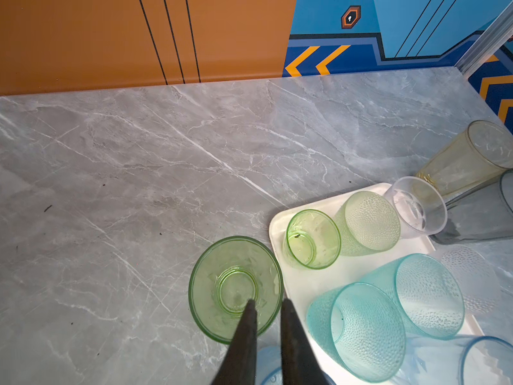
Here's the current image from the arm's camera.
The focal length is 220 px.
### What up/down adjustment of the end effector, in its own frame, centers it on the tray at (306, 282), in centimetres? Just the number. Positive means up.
-18.1

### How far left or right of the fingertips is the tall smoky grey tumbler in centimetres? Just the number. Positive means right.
31.0

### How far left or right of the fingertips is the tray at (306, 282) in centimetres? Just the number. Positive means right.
5.9

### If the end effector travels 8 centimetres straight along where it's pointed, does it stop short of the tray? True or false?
True.

